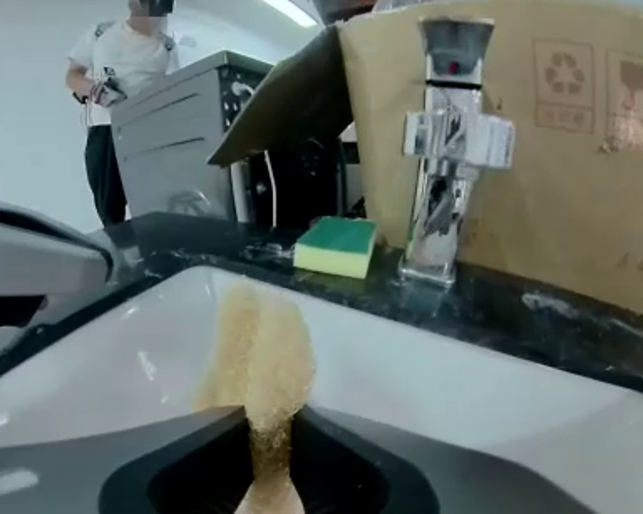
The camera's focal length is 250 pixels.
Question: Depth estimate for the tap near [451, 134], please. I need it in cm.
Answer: roughly 16.3 cm

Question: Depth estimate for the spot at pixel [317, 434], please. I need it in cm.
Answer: roughly 7.8 cm

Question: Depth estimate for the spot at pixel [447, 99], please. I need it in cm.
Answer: roughly 15.7 cm

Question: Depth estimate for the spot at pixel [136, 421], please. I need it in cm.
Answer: roughly 15.6 cm

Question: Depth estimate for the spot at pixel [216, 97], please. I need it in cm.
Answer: roughly 42.0 cm

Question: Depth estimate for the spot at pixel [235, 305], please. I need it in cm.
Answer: roughly 11.5 cm

